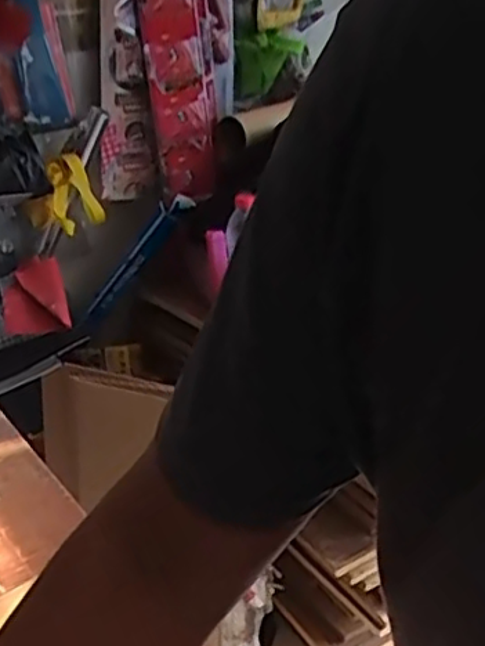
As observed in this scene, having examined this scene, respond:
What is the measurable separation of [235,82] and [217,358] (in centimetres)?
128.2

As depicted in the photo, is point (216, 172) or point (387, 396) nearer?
point (387, 396)

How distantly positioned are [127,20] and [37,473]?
2.782 ft

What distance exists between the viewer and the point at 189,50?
4.596 feet

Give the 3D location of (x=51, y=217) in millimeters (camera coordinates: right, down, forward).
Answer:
(-341, -188, 1372)

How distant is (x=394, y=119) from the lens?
28.1 cm

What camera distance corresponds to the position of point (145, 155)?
4.911ft

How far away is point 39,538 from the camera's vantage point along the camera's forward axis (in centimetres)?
76.6

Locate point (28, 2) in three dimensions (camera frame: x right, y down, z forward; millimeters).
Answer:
(-340, -509, 1216)

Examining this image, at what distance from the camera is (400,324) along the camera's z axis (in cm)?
30.6

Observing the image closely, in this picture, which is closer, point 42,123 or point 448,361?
point 448,361

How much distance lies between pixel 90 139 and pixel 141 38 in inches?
7.79

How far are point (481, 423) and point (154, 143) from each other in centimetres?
124.1

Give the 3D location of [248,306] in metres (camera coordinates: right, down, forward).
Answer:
(0.002, -0.007, 0.345)

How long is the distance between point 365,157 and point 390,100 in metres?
0.021

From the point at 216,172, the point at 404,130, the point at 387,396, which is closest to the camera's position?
the point at 404,130

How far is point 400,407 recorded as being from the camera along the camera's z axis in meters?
0.311

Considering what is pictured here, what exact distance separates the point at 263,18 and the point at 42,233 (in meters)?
0.607

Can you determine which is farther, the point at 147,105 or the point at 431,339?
the point at 147,105

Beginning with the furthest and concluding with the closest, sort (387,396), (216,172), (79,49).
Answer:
(216,172) > (79,49) > (387,396)

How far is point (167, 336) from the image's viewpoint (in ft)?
5.089

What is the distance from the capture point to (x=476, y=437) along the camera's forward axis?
11.95 inches

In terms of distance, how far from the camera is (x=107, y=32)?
4.330ft
